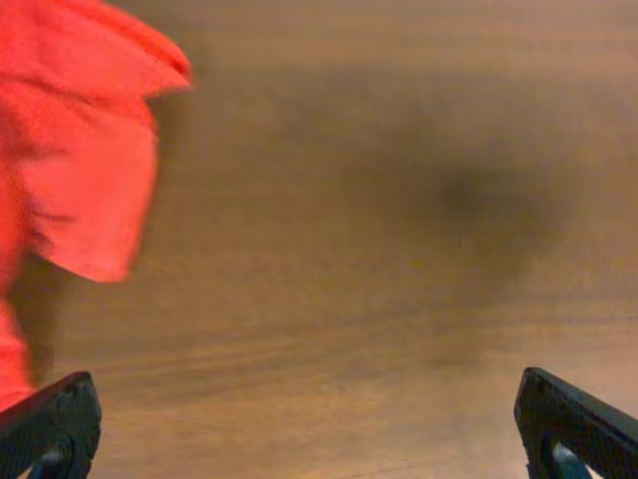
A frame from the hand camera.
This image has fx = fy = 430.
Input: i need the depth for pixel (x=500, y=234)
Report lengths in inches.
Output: 14.7 in.
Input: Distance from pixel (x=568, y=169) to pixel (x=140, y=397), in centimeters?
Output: 41.3 cm.
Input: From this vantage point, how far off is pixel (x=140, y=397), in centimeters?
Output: 28.3 cm.
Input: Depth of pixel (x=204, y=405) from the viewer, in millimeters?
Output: 288 mm.
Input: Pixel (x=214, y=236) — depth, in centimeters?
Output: 32.8 cm.
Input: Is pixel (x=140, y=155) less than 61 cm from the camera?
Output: Yes.
